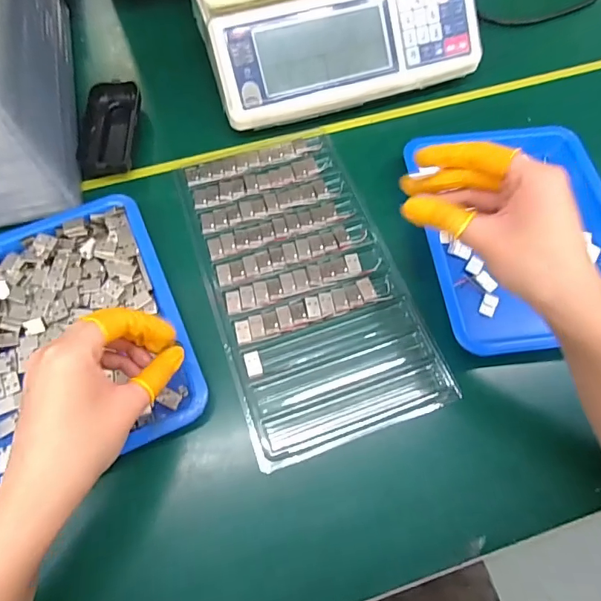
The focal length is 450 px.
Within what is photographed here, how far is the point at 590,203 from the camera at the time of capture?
414 mm

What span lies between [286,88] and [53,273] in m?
0.280

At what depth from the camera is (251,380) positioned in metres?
0.358

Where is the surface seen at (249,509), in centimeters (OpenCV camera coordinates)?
(-3.8, 15.0, 33.3)

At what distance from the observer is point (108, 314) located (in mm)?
267

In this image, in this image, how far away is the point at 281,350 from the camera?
0.366 m

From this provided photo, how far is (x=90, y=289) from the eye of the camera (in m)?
0.376

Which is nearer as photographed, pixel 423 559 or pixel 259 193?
pixel 423 559

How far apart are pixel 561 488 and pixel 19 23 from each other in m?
0.573

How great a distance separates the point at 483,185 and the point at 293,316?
0.577 ft

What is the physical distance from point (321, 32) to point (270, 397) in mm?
350

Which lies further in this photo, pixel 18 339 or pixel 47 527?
pixel 18 339

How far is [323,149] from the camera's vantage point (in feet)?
1.460

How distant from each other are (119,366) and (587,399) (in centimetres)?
30.9

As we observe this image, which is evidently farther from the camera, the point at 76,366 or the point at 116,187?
the point at 116,187

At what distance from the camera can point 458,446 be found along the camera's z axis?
0.393 metres

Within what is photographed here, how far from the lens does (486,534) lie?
1.097ft

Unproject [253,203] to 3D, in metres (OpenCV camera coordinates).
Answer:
(-0.046, -0.095, 0.419)

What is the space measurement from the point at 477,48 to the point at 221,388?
0.431 m

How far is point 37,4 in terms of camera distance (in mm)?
403

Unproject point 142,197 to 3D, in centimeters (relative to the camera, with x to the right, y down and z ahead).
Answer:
(-15.5, -10.1, 42.1)

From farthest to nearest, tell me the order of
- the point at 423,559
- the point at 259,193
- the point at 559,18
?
the point at 559,18 > the point at 259,193 > the point at 423,559

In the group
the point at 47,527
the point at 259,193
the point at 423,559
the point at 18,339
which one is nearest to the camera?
the point at 47,527
